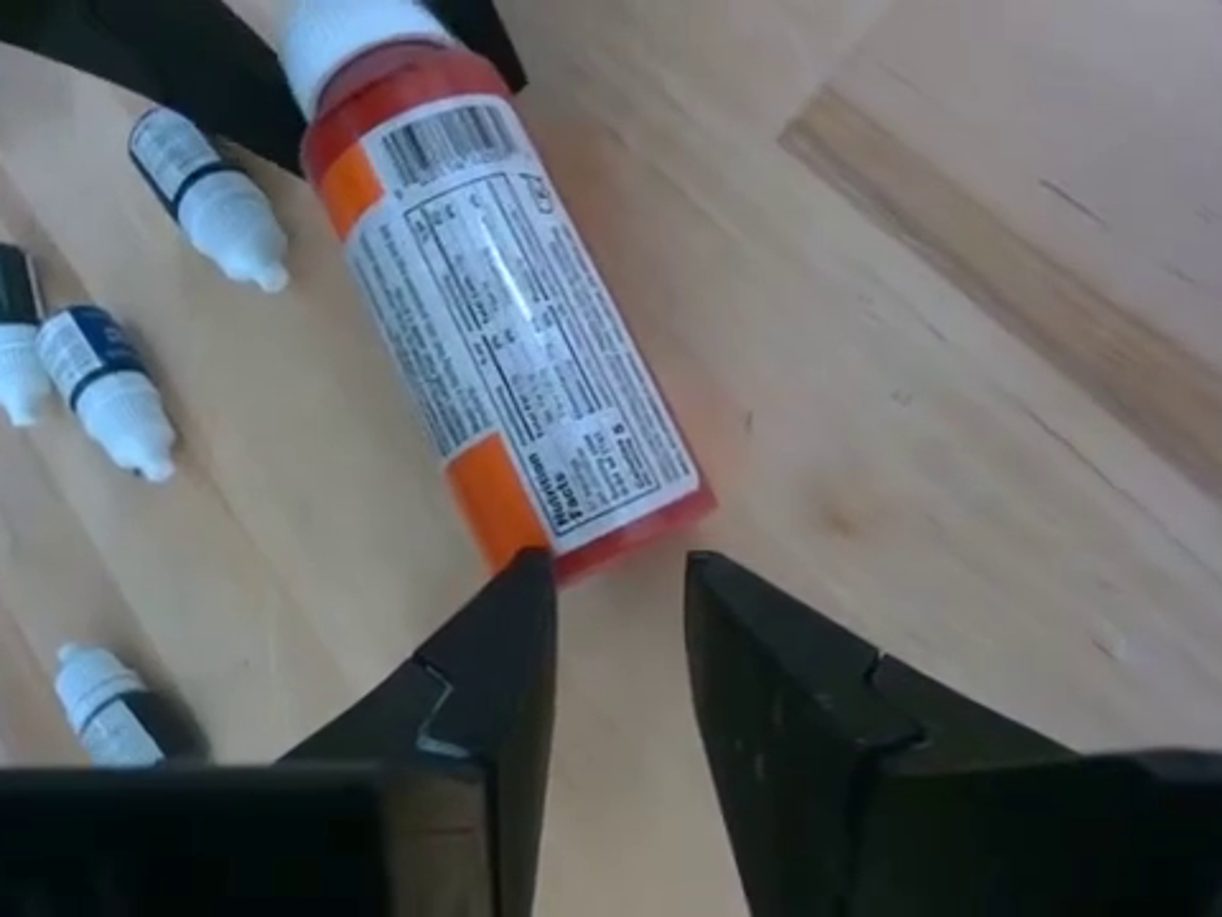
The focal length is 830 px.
**Question:** The small white-capped bottle at (215,202) — how wide is it in reality, in m?
**Answer:** 0.015

**Question:** please estimate depth for the small white-capped bottle at (215,202)
I need it in m.
**Answer:** 0.146

**Question:** Distance of the larger dark-red bottle at (571,467) from the lens, in m?
**Answer:** 0.104

